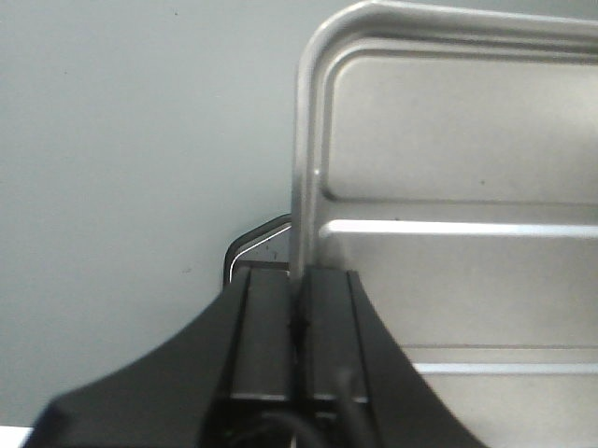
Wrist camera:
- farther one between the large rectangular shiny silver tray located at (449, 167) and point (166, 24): Point (166, 24)
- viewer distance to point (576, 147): 0.126 metres
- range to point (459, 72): 0.117 metres
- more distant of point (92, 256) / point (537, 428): Point (92, 256)
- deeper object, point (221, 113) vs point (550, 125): Point (221, 113)
